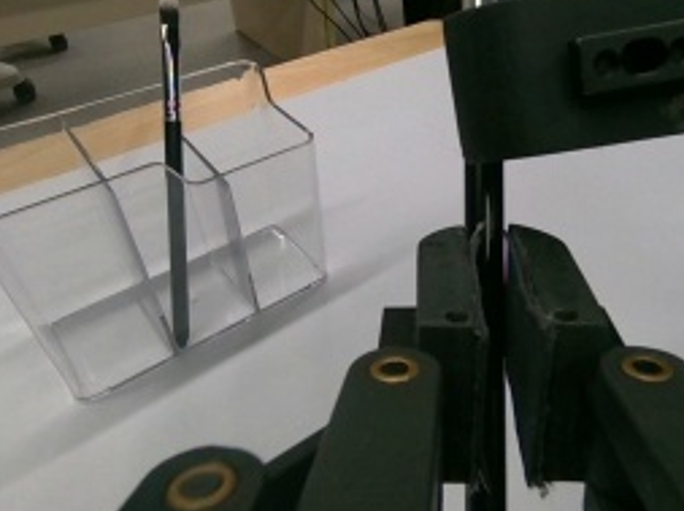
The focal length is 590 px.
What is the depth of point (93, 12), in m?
1.258
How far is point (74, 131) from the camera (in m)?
0.241
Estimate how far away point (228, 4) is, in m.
2.197
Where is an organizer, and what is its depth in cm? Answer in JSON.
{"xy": [71, 239], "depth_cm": 20.4}
